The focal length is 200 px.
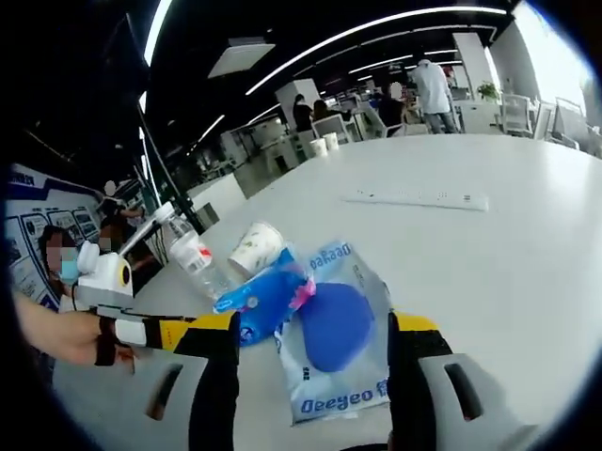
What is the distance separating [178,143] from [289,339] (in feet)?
17.641

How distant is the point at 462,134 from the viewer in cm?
56.9

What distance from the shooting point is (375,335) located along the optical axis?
157 mm

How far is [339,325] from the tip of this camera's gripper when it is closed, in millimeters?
67

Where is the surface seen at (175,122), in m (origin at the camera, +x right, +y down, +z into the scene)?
(-3.194, -2.480, 3.360)

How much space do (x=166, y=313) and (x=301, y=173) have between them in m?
0.670

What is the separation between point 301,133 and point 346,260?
10.768 feet

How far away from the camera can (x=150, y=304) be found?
35.3 cm

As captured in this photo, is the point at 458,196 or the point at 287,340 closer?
the point at 287,340

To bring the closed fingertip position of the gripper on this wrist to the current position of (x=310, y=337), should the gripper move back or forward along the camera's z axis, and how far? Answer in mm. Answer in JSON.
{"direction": "forward", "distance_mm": 49}

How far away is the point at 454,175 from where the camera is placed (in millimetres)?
346

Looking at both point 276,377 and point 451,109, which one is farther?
point 451,109

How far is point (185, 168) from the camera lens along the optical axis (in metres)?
4.056

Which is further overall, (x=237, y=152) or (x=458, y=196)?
(x=237, y=152)

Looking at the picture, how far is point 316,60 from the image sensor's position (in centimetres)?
383.8

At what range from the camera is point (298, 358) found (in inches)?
6.52

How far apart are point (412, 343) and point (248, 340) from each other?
0.195m

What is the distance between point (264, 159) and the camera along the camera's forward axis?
480.5 centimetres

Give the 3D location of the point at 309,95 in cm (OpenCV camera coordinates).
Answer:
(-3.7, -366.6, 460.2)

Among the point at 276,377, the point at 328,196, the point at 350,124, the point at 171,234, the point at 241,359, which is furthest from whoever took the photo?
the point at 350,124

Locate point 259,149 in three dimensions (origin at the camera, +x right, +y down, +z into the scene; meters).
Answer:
(-1.424, -2.136, 5.003)

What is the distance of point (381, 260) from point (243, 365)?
21.5cm

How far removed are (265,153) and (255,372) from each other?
5.165 m

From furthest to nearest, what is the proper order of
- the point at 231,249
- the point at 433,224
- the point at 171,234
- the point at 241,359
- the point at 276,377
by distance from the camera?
1. the point at 231,249
2. the point at 433,224
3. the point at 171,234
4. the point at 241,359
5. the point at 276,377

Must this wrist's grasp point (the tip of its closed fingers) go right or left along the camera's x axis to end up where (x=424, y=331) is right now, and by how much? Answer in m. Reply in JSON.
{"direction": "right", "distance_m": 0.045}

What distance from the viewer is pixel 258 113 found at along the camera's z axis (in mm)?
4663

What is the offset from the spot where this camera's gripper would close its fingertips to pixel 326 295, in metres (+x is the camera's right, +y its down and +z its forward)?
(0.006, 0.021, 0.087)
